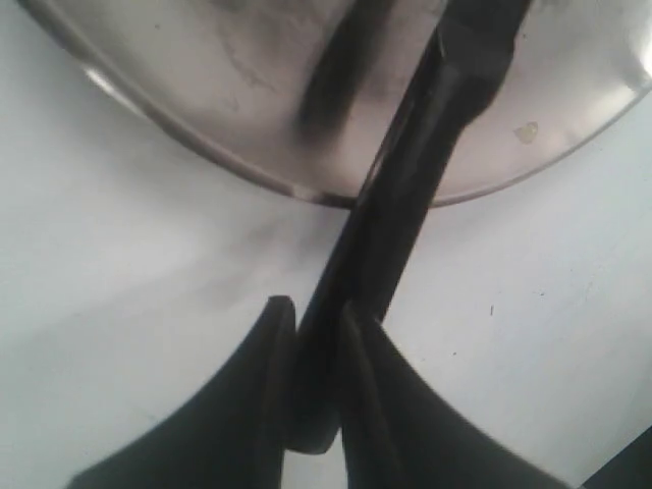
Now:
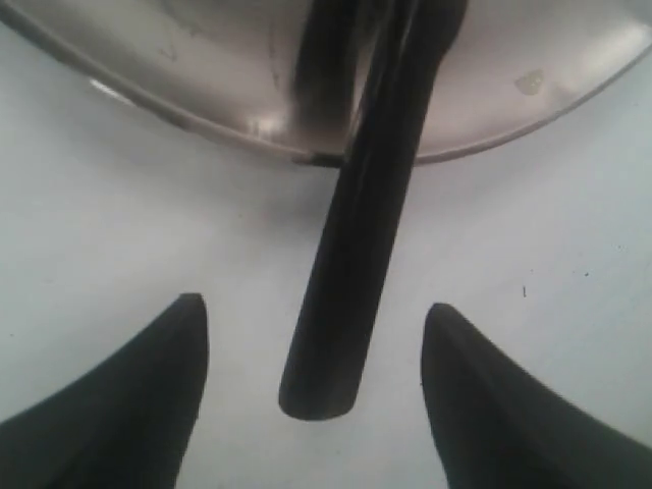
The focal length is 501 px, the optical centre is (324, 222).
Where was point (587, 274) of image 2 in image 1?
[542, 294]
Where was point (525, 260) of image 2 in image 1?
[496, 283]
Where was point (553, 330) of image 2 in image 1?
[509, 343]
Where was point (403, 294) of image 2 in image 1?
[396, 315]
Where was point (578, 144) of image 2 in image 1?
[552, 183]
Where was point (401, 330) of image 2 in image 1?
hidden
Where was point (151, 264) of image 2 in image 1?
[184, 292]
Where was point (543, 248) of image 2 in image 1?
[512, 272]
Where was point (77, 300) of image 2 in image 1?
[111, 327]
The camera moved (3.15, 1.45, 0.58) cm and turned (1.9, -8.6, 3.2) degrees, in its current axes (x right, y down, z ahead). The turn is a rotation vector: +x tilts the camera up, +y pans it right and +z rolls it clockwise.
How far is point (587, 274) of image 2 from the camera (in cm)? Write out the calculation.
Same point in image 1: (542, 294)
Lens distortion: small
Corrected for the turn = (542, 294) rotated by (-1.9, 8.6, -3.2) degrees = (645, 302)
Parallax in x = 645 - 587 = 58 px
Pixels from centre = 645 - 324 = 321 px
Depth = (focal length · move right - pixels from centre · move ahead) / parallax = (501 · 3.15 - 321 · 0.58) / 58 = (1578.15 - 186.18) / 58 = 1391.97 / 58 = 24.0 cm
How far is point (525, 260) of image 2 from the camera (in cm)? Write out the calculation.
Same point in image 1: (496, 283)
Lens distortion: small
Corrected for the turn = (496, 283) rotated by (-1.9, 8.6, -3.2) degrees = (590, 292)
Parallax in x = 590 - 525 = 65 px
Pixels from centre = 590 - 324 = 266 px
Depth = (focal length · move right - pixels from centre · move ahead) / parallax = (501 · 3.15 - 266 · 0.58) / 65 = (1578.15 - 154.28) / 65 = 1423.87 / 65 = 21.9 cm
